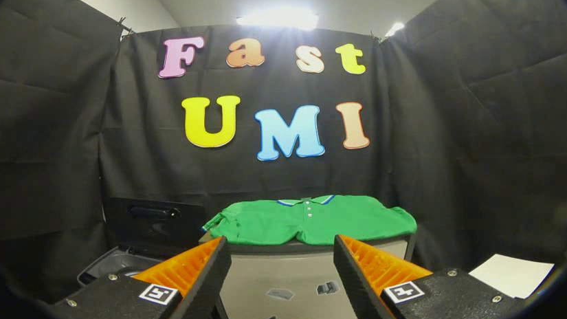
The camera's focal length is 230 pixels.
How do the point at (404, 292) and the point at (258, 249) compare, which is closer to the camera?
The point at (404, 292).
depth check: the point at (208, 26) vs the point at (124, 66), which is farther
The point at (208, 26).
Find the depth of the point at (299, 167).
1161 mm.
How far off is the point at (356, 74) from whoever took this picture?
1257 mm.
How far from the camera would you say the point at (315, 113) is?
1191 mm.
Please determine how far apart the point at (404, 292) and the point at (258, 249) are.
306 mm.
